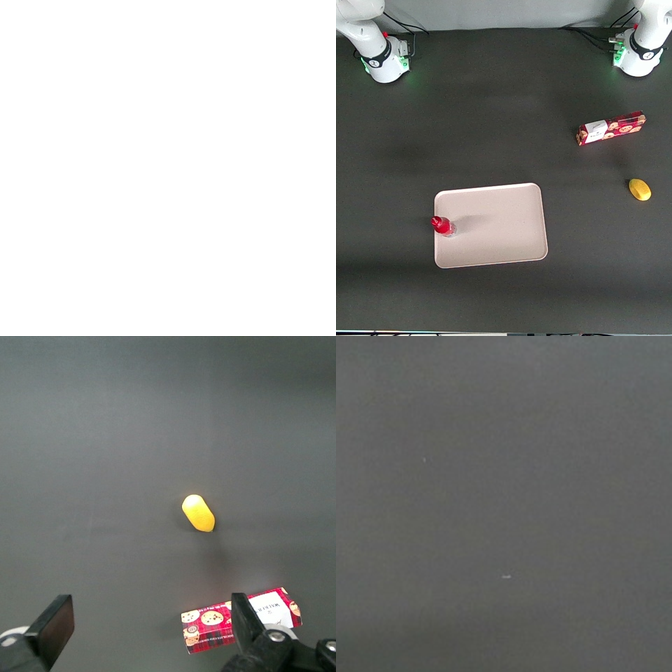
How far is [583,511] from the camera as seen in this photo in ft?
1.77

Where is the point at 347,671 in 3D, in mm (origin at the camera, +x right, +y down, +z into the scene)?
(-145, 156, 558)

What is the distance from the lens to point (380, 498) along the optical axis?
0.54 meters

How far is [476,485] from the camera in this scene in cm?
53.8

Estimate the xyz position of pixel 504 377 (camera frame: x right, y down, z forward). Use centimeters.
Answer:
(0.0, -11.0, 52.8)

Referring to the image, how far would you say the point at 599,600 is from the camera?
0.55 metres

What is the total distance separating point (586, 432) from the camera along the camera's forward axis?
1.749 feet

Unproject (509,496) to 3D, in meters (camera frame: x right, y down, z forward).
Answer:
(0.005, -0.006, 0.539)

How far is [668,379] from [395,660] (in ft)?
1.16

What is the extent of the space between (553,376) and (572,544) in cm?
14.9

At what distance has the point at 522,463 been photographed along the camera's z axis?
536 mm

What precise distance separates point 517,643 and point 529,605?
0.04 m

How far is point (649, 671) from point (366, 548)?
0.925ft

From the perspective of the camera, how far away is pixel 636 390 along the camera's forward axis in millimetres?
529

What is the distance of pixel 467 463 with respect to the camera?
53.6 cm

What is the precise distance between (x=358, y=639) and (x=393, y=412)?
211mm

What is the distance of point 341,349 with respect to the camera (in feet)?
1.72

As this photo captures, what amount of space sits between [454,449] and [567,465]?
0.10 meters
